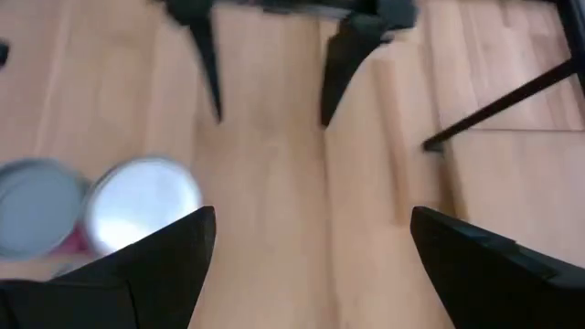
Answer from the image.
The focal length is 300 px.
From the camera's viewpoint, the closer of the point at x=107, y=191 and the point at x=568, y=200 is the point at x=107, y=191.
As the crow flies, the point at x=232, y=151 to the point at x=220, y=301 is 14.0 cm.
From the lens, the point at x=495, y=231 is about 28.4 cm away.
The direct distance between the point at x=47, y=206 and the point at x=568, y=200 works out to 46.6 cm.
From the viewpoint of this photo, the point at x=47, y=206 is 18.8 cm away.
